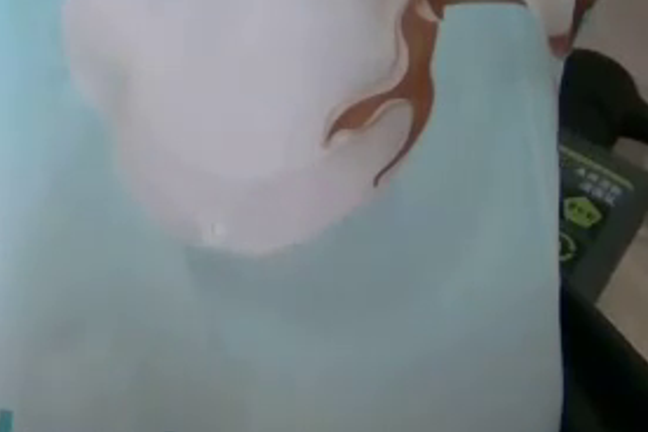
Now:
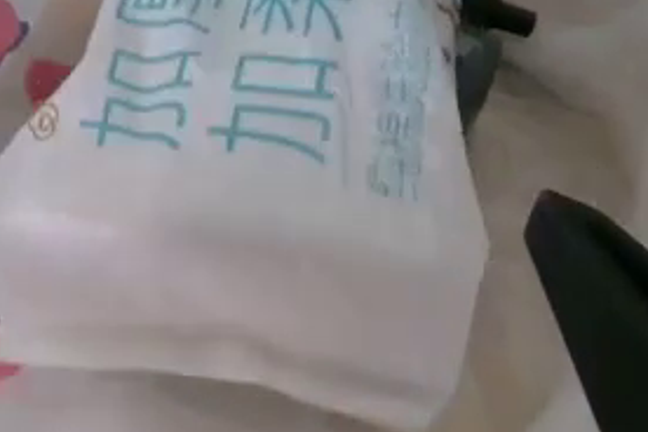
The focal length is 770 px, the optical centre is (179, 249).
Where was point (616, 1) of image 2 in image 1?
out of view
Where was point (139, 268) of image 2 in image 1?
out of view
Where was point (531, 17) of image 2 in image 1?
out of view
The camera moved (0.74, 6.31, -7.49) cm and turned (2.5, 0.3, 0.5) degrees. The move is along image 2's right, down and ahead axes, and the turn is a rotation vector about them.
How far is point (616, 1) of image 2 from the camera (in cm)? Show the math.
In image 1: out of view, so can't triangulate
Estimated depth ≈ 26.3 cm
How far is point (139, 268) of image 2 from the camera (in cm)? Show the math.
In image 1: out of view, so can't triangulate
Estimated depth ≈ 14.3 cm
